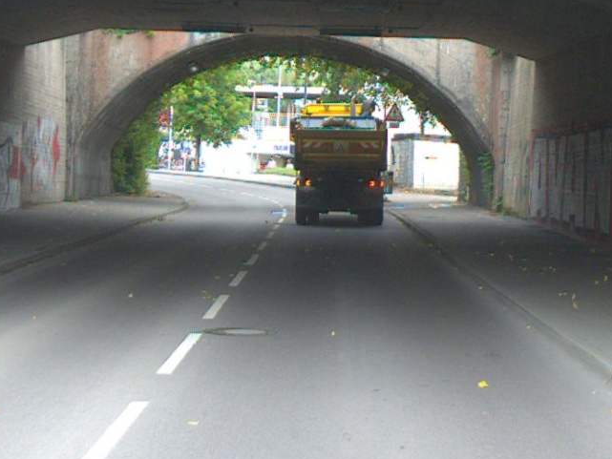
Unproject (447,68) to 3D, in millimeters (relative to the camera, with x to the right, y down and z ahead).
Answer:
(4717, -5135, 51141)

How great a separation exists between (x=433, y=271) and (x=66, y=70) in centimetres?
2745

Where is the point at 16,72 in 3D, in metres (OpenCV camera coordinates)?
(-7.59, -3.96, 40.73)

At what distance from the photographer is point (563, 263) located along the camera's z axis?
26.3 m

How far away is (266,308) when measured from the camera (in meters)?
18.0

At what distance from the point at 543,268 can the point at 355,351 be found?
11340 millimetres

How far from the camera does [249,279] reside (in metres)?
22.7

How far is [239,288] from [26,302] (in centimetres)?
341

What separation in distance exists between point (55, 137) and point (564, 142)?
58.8 feet

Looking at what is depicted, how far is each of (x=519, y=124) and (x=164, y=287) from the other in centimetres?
2877

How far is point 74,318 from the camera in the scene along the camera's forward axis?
16.7 m

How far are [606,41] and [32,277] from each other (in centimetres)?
1466

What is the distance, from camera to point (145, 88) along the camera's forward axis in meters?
54.1

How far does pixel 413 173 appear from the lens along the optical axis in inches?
3085

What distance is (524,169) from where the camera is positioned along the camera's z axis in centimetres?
4597

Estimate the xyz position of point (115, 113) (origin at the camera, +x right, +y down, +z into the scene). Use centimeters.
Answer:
(-661, -386, 5357)

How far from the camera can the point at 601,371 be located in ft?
41.3

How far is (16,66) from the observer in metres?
40.7
